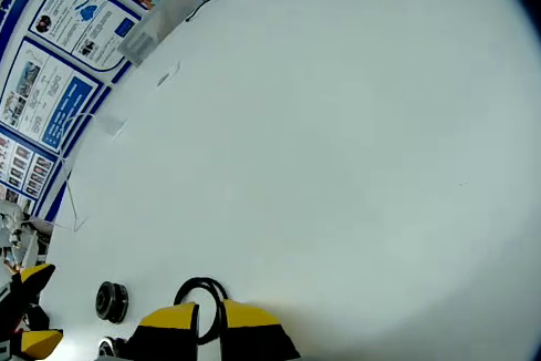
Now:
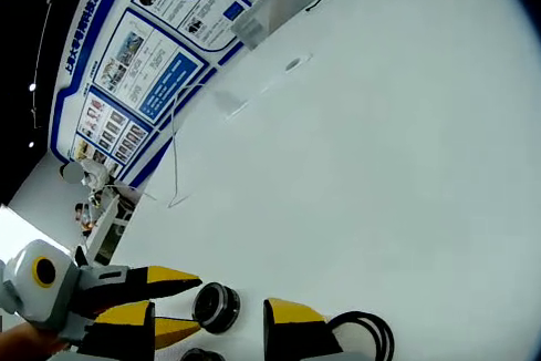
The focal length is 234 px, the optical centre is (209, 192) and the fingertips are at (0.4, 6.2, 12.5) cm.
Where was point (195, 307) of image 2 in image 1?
[96, 304]
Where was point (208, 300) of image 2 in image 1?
[102, 296]
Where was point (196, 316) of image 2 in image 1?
[98, 311]
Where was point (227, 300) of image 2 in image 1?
[115, 294]
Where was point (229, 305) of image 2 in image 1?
[117, 297]
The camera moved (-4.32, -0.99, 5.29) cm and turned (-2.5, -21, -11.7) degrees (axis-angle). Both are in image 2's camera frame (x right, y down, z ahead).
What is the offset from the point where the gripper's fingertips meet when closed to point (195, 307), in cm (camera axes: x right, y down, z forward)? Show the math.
Same point in image 1: (96, 304)
Lens distortion: too large to triangulate
Depth by eye ≈ 18.5 cm
Right of the camera ≈ -1.2 cm
Down from the camera ≈ 9.9 cm
From the fingertips = (right, down, depth) - fingertips = (-1.2, 9.9, 18.5) - (0.4, 6.2, 12.5) = (-1.6, 3.7, 6.0) cm
Between the fingers? no
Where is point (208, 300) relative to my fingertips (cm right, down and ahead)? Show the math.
Same point in image 1: (102, 296)
Lens distortion: too large to triangulate
Depth by eye ≈ 17.5 cm
Right of the camera ≈ -0.1 cm
Down from the camera ≈ 8.8 cm
From the fingertips = (right, down, depth) - fingertips = (-0.1, 8.8, 17.5) - (0.4, 6.2, 12.5) = (-0.5, 2.6, 5.0) cm
Between the fingers? no
